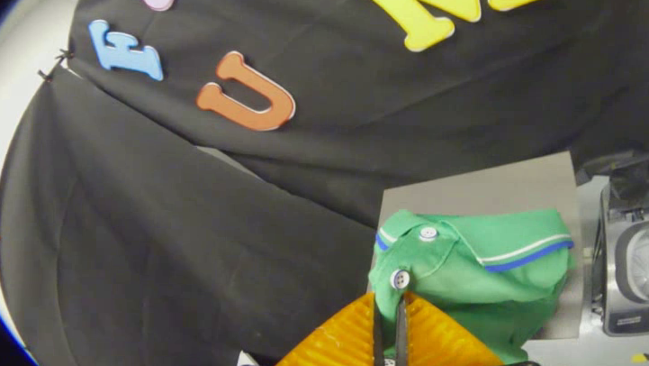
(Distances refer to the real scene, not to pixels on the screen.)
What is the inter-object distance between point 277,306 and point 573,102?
1280mm

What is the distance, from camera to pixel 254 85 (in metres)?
0.699

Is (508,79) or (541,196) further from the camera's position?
(508,79)

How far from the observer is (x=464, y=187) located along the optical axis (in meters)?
0.461

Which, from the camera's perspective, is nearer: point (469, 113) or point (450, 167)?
point (469, 113)

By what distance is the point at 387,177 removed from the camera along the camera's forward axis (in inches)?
39.44

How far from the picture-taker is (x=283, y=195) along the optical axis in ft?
3.805

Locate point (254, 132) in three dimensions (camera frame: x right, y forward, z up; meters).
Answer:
(-0.225, 0.878, 0.174)

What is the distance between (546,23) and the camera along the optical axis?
358 millimetres

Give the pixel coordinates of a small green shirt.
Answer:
(488, 270)

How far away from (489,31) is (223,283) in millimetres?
1175

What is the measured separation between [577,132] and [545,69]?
319 millimetres

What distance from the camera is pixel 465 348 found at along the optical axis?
7.8 cm

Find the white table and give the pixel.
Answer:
(618, 364)

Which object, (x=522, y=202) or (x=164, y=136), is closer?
(x=522, y=202)

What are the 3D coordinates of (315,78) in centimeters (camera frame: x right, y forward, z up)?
(-3.2, 65.3, 28.1)

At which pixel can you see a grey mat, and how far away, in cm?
[483, 194], 42.2 cm

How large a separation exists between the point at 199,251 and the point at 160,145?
44.0 cm

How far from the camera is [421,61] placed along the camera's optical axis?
1.803 feet

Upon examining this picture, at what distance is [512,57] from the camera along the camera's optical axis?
0.469 meters
